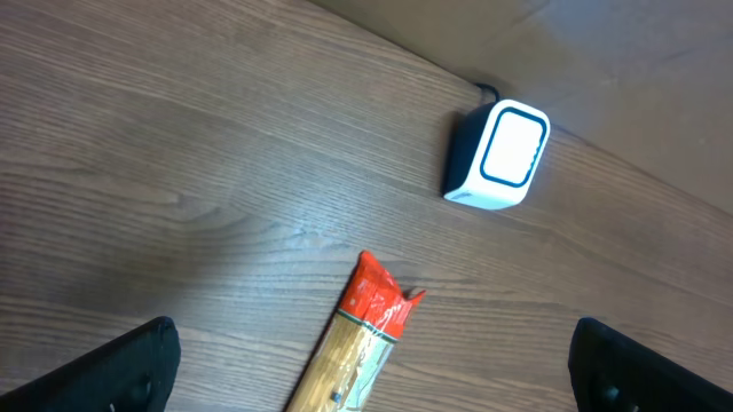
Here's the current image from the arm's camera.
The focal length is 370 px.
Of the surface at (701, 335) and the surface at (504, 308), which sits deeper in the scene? The surface at (701, 335).
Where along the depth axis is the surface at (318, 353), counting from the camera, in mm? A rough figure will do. 407 millimetres.
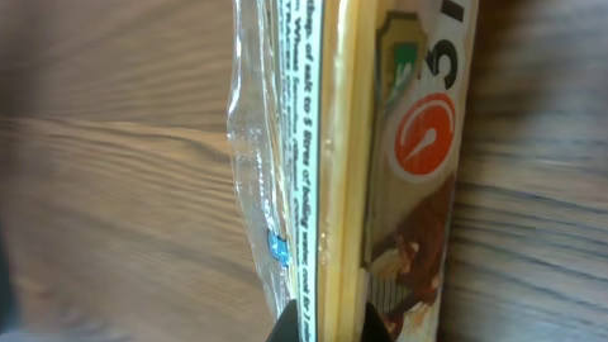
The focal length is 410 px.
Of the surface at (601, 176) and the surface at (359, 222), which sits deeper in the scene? The surface at (601, 176).
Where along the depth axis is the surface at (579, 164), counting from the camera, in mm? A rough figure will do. 125 millimetres.
